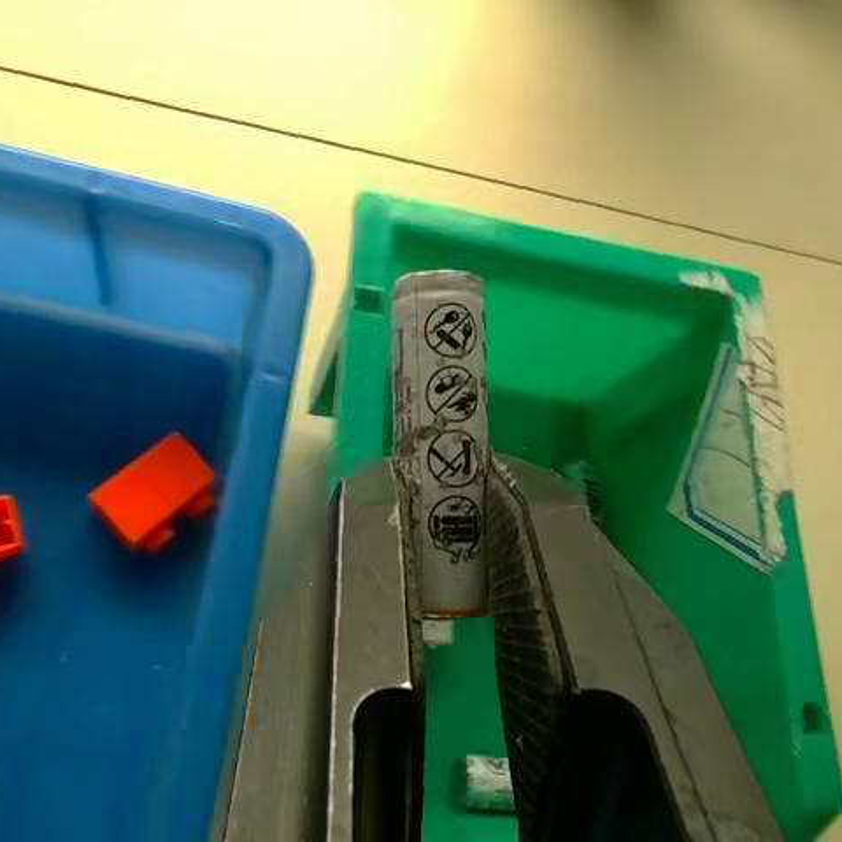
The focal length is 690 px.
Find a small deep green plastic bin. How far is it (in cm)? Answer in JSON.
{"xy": [632, 358], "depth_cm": 22.6}
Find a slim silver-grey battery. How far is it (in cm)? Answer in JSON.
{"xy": [442, 460], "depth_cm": 9.6}
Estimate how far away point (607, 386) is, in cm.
24.5
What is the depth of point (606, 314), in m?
0.207
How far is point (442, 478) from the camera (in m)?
0.095
